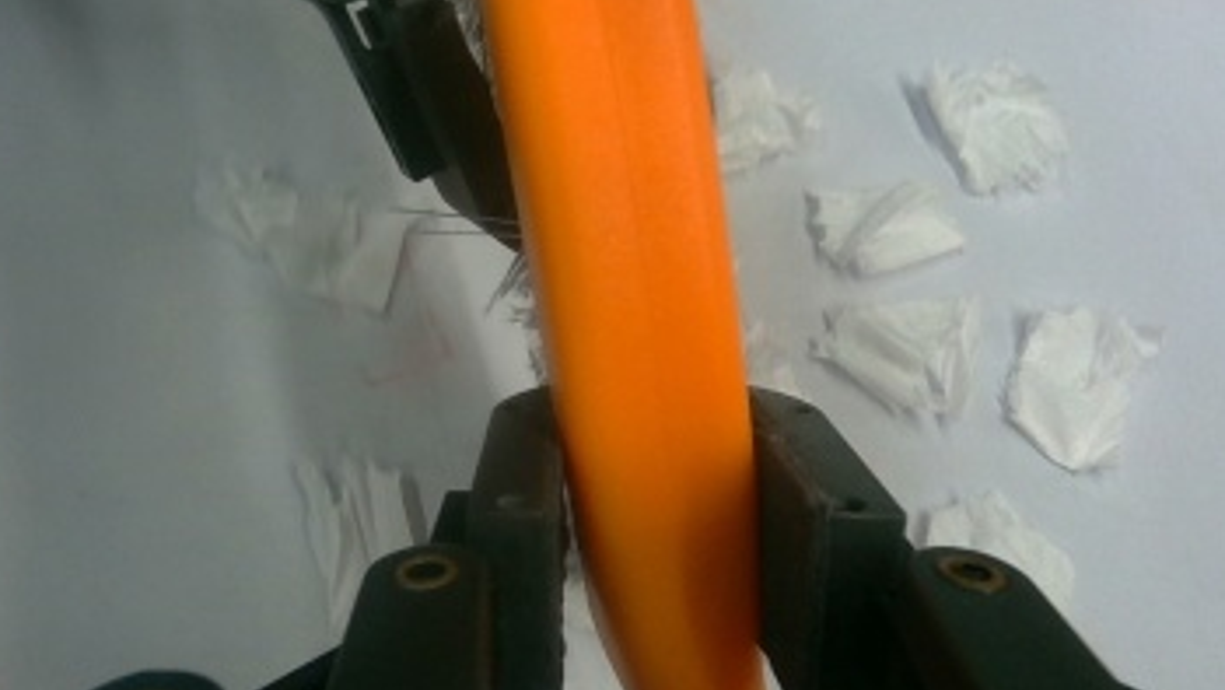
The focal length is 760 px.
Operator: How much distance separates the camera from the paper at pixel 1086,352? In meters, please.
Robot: Approximately 0.240m.
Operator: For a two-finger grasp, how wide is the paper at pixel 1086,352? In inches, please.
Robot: About 1.5in, judging by the image.
